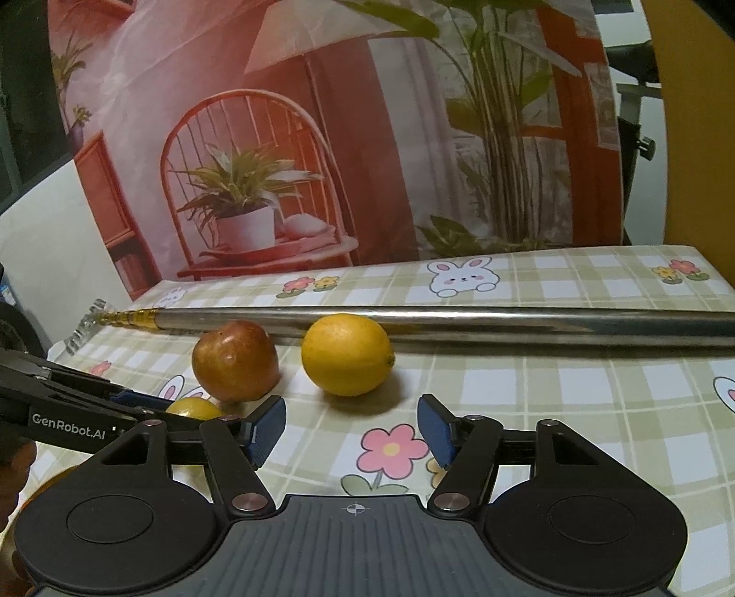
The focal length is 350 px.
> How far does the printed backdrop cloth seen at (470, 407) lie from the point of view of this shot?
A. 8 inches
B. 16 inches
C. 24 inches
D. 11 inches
A.
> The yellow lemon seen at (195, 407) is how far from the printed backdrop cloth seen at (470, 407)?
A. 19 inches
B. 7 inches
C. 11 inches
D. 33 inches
B.
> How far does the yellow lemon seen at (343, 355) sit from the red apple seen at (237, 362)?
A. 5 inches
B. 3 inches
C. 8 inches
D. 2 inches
B.
